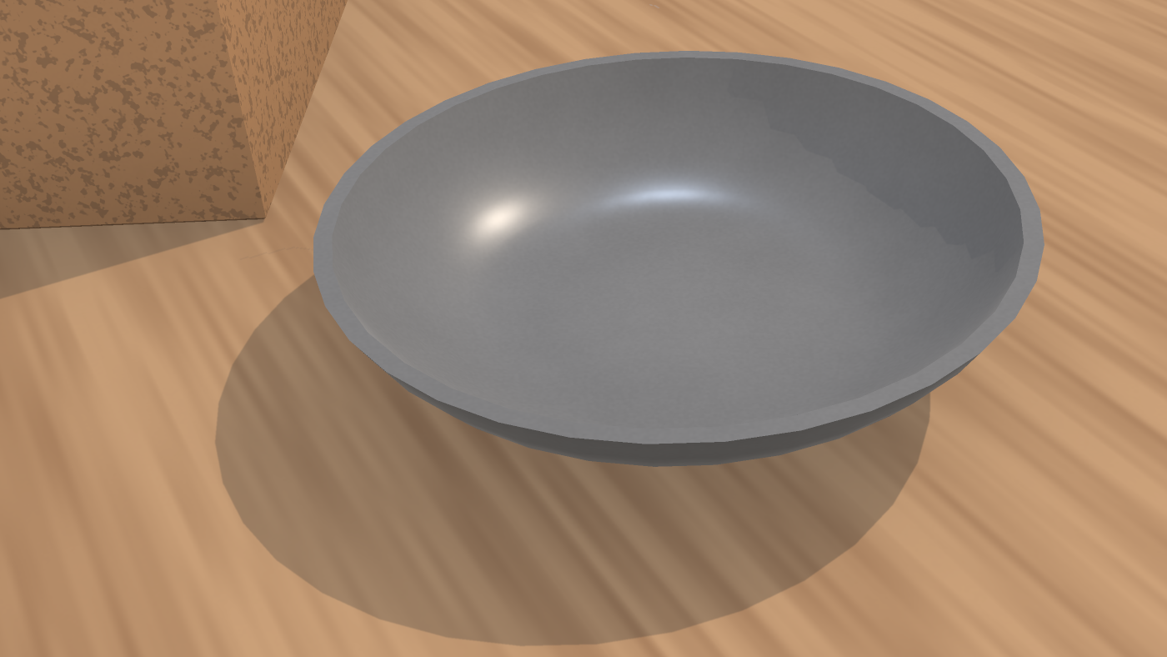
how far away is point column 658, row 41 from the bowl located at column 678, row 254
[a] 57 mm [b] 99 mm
b

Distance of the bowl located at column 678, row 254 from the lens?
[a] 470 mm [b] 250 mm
b

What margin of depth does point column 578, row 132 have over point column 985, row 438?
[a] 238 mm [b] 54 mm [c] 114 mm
b

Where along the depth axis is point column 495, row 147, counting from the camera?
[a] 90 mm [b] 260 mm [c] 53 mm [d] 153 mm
b

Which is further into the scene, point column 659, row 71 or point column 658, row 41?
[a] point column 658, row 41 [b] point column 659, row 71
a

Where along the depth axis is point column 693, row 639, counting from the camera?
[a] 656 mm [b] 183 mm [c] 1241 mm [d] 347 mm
b

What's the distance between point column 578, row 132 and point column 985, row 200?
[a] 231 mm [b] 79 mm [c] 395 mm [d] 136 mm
b

